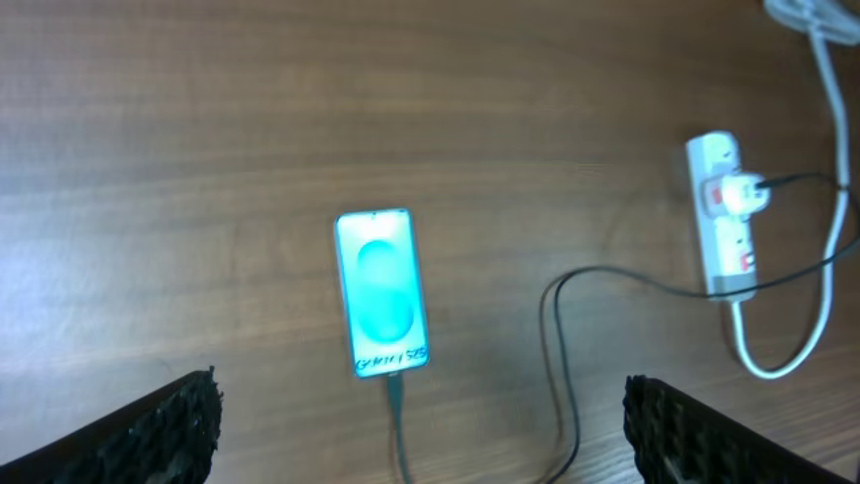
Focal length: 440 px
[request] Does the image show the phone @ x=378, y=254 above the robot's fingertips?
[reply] yes
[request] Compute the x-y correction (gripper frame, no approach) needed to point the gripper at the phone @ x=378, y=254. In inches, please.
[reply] left by 1.9; down by 4.4
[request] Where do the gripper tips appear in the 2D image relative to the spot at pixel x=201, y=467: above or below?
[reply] above
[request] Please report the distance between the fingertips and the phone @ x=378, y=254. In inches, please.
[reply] 12.1
